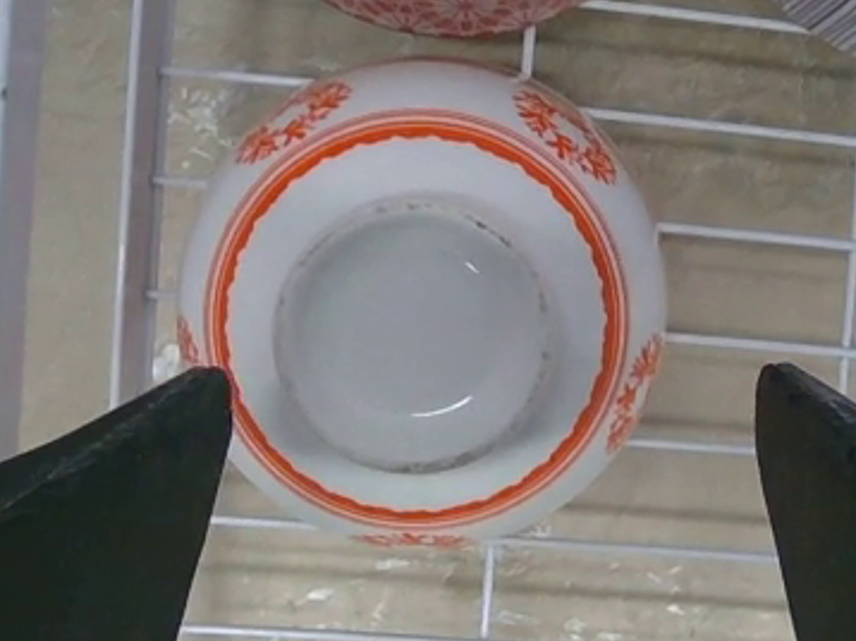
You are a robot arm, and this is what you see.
> Range to the bowl at pixel (x=422, y=271)? (Unit: cm) A rough figure will do.
16 cm
> How much jaw opening does the bowl at pixel (x=422, y=271) require? (Unit: cm) A rough figure will do.
10 cm
